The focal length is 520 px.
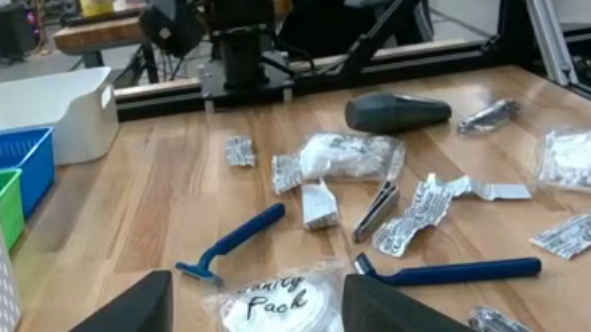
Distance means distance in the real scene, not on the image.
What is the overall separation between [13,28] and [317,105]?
353.8 cm

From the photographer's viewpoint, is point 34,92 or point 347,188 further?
point 34,92

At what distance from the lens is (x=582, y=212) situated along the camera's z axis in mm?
380

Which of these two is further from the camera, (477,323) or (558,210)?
(558,210)

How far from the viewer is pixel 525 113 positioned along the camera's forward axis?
0.543 meters

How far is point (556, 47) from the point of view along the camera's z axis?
26.35 inches

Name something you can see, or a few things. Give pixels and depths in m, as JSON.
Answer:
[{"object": "labelled pouch", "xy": [270, 321], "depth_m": 0.276}]

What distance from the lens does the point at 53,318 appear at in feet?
1.009

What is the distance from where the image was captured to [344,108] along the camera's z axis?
1.987ft

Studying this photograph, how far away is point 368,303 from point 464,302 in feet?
0.755

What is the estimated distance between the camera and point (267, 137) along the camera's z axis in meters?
0.546

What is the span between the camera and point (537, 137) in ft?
1.608

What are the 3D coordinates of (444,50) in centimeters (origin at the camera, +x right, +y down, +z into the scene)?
(19.6, -15.4, 75.8)

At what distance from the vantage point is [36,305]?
0.320 m

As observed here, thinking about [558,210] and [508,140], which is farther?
[508,140]

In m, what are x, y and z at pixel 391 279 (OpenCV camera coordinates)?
(0.056, 0.068, 0.317)

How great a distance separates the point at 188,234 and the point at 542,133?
0.324m

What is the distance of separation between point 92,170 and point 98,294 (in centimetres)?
21.3
